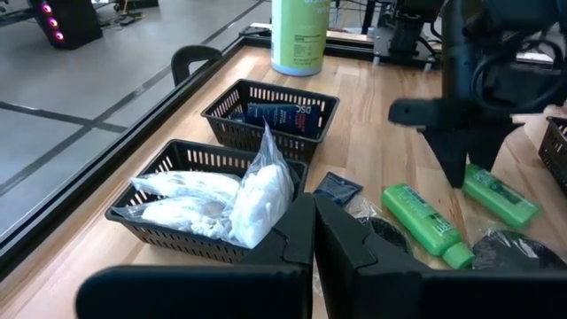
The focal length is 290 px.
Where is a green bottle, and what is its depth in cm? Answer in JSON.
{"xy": [434, 231], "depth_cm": 26.5}
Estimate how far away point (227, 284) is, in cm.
3.5
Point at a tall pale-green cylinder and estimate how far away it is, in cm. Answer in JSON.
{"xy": [299, 16], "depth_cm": 49.5}
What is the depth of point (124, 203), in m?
0.25
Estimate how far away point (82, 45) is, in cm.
304.6
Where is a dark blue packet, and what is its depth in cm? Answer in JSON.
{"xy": [335, 187], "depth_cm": 32.8}
